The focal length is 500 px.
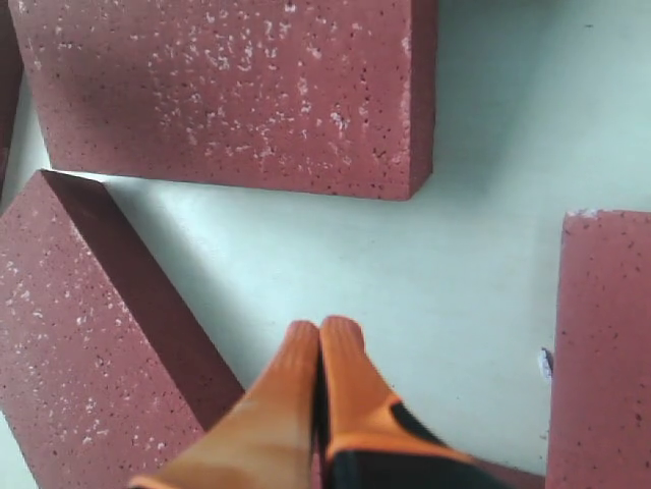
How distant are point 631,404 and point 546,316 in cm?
6.3

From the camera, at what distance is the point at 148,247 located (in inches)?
13.62

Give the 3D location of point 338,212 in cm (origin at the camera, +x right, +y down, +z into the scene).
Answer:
(0.9, -0.6, 29.0)

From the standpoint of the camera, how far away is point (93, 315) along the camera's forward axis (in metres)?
0.290

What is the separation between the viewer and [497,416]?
0.246 m

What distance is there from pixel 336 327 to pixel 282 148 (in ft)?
0.461

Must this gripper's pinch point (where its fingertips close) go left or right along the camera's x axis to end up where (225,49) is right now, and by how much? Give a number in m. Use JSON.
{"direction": "left", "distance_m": 0.045}

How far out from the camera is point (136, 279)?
309 mm

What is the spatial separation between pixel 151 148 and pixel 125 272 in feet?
0.272

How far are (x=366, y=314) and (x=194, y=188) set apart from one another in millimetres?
142

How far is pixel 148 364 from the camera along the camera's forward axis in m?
0.273

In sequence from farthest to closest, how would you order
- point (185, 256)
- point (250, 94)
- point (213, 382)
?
point (185, 256), point (213, 382), point (250, 94)

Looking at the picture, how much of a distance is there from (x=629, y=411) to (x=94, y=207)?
312mm

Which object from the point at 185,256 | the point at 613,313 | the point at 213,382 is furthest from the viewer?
the point at 185,256

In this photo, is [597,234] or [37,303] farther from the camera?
[37,303]

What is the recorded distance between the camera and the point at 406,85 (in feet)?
0.674

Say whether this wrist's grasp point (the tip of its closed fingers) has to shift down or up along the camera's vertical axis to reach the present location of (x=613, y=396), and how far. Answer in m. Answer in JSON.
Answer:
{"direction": "down", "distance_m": 0.031}

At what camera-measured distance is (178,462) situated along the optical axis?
0.209 feet

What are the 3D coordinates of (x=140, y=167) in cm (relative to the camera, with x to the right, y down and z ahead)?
(-10.0, -3.0, 27.8)

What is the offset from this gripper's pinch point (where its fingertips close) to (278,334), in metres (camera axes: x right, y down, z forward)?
(-0.026, 0.034, 0.178)

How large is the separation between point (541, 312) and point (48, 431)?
0.944 ft

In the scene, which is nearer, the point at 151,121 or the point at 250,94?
the point at 250,94

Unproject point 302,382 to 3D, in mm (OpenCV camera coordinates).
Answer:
(-4, 28, 88)

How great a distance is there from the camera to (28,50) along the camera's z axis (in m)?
0.289

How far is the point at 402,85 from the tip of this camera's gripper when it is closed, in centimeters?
12.7

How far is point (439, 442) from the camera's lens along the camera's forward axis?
0.072 m
